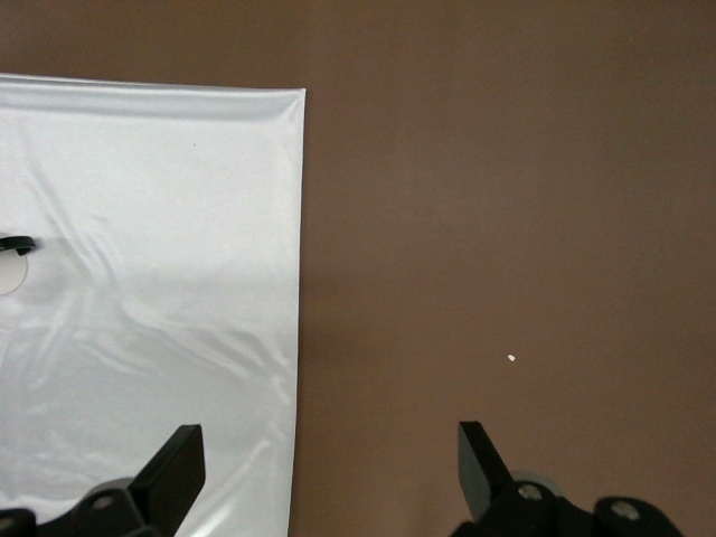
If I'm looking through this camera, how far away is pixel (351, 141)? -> Roughly 23.0 in.
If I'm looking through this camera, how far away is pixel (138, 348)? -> Roughly 24.0 in.
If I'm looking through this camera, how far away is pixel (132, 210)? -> Roughly 23.3 in.
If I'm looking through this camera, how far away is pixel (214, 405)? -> Roughly 24.4 in.
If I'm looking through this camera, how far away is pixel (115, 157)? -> Roughly 23.0 in.
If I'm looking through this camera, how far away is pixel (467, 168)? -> Roughly 23.2 in.
